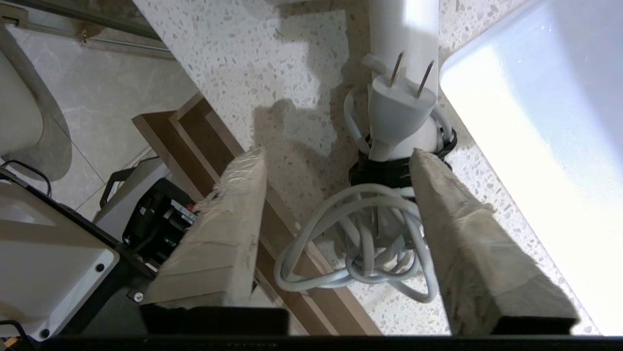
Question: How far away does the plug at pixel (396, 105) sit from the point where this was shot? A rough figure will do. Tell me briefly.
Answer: The camera is 14 cm from the plug at pixel (396, 105).

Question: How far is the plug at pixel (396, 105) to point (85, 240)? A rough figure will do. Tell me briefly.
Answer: I'd say 44 cm.

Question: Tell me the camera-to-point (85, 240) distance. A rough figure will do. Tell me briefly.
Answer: 41 cm from the camera.

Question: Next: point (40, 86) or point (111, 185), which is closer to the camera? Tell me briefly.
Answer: Point (111, 185) is closer.

